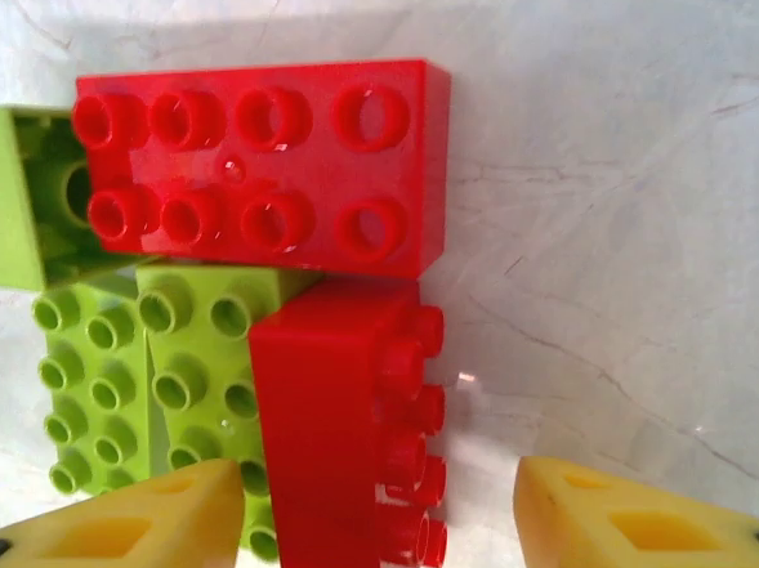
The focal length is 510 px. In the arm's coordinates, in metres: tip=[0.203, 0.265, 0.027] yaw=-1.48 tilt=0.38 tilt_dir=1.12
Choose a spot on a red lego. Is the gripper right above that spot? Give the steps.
Red lego: pixel (311, 168)
Spot straight below the gripper: (377, 483)
Error right in the picture ≈ -0.008 m
Error up in the picture ≈ 0.056 m
Picture right, in the arm's axes = (cos(yaw), sin(yaw)) = (cos(-1.48), sin(-1.48)) = (0.091, -0.996)
Picture up, in the arm's axes = (-sin(yaw), cos(yaw)) = (0.996, 0.091)
Move = error right · picture right + error up · picture up = -0.008 · (0.091, -0.996) + 0.056 · (0.996, 0.091) = (0.055, 0.013) m
New position = tip + move = (0.203, 0.265) + (0.055, 0.013) = (0.258, 0.278) m
Distance to move = √(0.055² + 0.013²) = 0.057 m
Lined up (within 0.02 m)? 0.057 ≥ 0.02, so no
